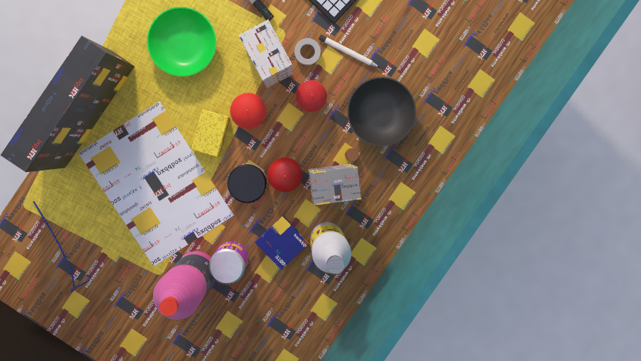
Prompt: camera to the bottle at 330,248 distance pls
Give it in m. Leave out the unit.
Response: 1.17

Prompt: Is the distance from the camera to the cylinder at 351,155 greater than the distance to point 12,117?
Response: no

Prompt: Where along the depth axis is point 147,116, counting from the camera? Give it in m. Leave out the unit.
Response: 1.37

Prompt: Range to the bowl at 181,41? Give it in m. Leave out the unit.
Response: 1.36

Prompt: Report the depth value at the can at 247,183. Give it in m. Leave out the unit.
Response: 1.35

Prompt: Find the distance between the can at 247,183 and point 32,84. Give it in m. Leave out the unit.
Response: 1.13

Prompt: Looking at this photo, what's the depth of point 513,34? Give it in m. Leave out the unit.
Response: 1.39

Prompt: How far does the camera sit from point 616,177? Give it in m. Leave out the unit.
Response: 2.18

